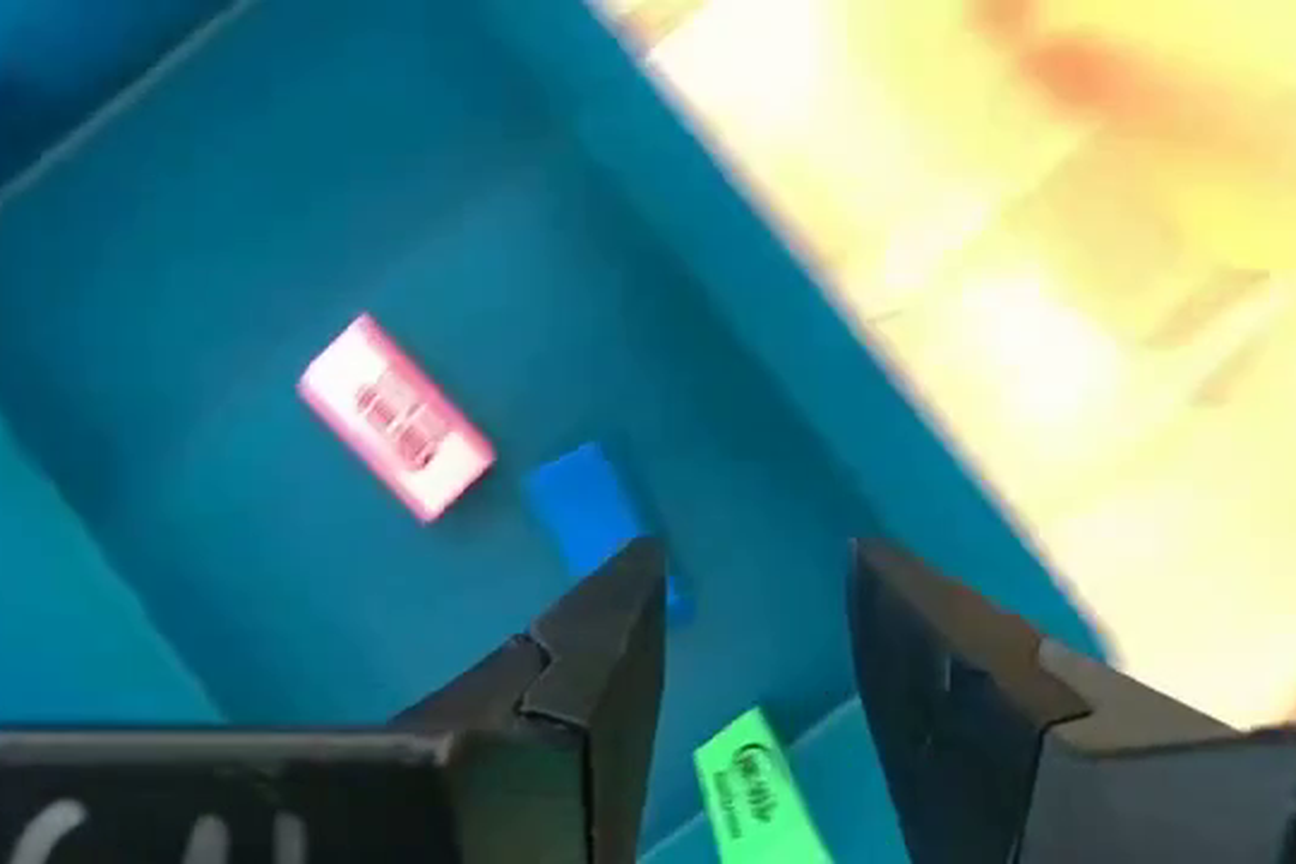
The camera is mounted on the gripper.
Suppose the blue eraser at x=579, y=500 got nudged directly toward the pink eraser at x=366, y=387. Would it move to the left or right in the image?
Left.
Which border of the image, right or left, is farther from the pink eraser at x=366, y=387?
Right.
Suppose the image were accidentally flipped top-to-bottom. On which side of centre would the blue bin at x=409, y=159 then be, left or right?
Left.
